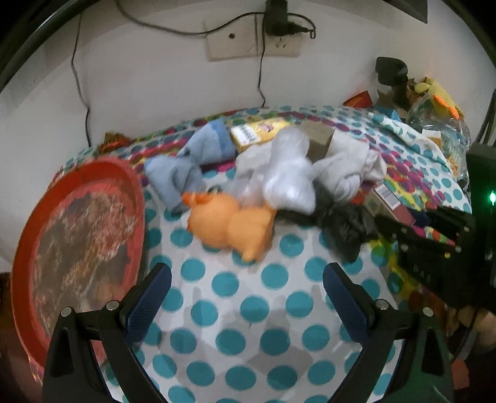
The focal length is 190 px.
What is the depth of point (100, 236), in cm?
18.9
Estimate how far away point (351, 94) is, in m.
0.342
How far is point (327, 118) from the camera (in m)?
0.322
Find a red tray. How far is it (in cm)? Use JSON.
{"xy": [99, 259], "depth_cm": 17.0}
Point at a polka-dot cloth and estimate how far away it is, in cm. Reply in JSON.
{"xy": [236, 332], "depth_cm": 13.3}
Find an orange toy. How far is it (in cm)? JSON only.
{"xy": [217, 221], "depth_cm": 14.6}
